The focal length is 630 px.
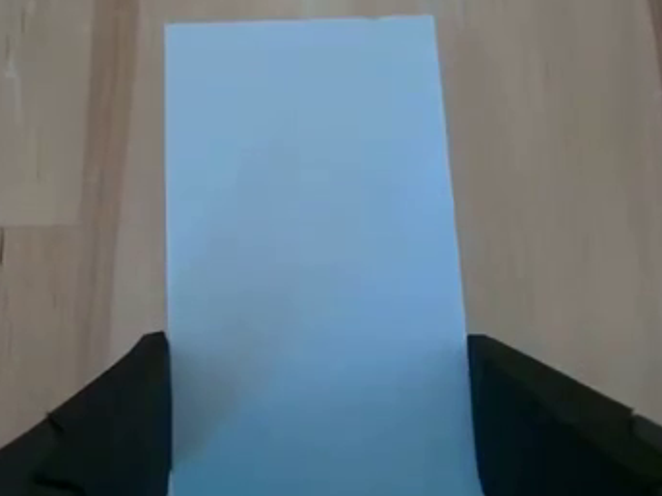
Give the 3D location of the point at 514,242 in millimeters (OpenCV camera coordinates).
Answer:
(34, -1, 122)

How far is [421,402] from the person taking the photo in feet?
0.31

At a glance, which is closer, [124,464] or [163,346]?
[124,464]

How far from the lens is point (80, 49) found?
0.12 m

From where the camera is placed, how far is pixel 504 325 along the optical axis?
119 mm

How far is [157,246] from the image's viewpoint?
114 millimetres

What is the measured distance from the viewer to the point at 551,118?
0.13 meters

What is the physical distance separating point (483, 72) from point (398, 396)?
69 millimetres

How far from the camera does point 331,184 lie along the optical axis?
0.10 m

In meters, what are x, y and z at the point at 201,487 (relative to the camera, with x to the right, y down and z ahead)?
(-0.019, 0.036, 0.091)

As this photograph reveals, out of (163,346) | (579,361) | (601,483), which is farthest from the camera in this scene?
(579,361)

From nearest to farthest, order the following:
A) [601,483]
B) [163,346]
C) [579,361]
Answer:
[601,483]
[163,346]
[579,361]

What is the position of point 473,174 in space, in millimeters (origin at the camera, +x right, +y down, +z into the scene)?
(27, -14, 124)

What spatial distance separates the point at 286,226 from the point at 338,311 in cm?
1.6

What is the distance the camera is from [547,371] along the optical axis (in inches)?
3.69

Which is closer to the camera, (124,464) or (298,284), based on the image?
(124,464)

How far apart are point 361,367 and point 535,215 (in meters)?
0.05

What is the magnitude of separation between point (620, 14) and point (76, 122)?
4.37 inches

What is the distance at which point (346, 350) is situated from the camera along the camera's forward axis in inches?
3.78

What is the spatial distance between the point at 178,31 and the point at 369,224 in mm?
48

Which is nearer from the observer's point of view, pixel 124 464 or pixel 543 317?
pixel 124 464

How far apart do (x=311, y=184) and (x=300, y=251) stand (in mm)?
12

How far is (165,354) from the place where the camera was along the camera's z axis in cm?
9.4
